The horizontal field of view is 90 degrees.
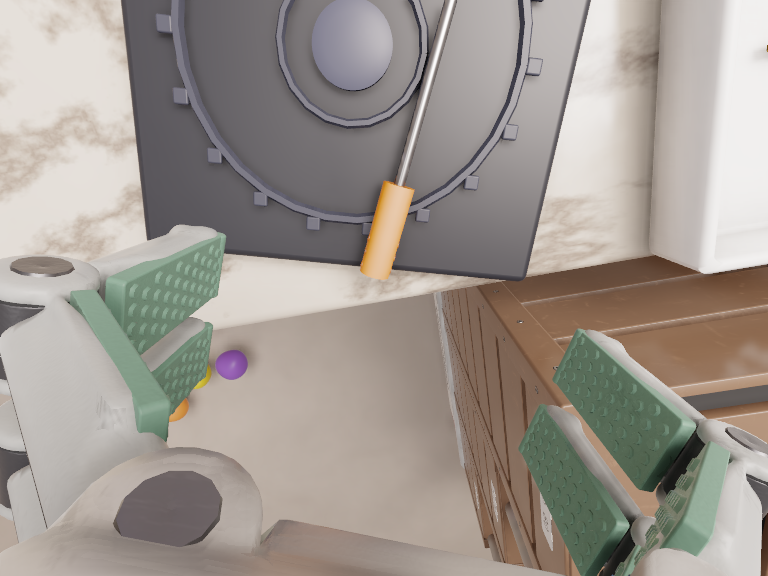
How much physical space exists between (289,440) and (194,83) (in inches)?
49.30

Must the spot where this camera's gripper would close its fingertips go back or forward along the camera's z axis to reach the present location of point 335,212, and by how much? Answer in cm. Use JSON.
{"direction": "forward", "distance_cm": 14.8}

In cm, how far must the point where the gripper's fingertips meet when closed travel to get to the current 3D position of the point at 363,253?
16.8

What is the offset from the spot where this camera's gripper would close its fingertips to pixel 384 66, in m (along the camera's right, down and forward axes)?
(-0.001, -0.160, 0.114)

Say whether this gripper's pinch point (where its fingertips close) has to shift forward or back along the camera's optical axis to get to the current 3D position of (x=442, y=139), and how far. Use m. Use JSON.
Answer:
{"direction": "forward", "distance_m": 0.134}

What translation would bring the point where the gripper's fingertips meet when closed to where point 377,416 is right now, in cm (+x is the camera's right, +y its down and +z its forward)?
(-2.2, 40.2, 114.2)

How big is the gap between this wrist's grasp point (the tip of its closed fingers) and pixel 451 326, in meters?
0.72

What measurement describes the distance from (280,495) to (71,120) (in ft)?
4.65

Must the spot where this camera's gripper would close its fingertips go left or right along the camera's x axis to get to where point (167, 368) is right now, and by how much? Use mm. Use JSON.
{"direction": "left", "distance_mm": 57}

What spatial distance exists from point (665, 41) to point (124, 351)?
334 mm

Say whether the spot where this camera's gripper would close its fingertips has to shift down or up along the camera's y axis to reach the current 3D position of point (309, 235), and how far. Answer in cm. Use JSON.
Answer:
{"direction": "up", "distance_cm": 6.0}

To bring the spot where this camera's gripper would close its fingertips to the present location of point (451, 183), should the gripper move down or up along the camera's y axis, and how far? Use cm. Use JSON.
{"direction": "up", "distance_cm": 9.3}

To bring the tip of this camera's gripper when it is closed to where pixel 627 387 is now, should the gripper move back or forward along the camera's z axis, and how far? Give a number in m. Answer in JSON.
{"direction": "back", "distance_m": 0.030}

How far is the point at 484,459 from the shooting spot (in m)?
0.65

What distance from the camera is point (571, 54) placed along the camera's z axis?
9.64 inches

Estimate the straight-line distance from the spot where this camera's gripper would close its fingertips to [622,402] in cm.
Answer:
6.7

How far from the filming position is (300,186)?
0.891ft

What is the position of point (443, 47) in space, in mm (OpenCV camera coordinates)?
(36, -146, 233)

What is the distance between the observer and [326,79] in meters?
0.25

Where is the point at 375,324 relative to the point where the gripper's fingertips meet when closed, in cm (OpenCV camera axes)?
(-2.7, 8.9, 103.0)
